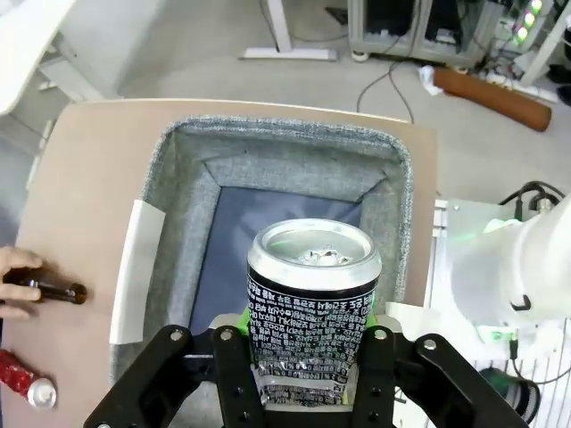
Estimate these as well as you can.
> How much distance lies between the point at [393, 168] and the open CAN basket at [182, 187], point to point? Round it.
8 inches
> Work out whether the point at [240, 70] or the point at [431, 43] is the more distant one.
the point at [240, 70]
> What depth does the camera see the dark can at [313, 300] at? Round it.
4 inches
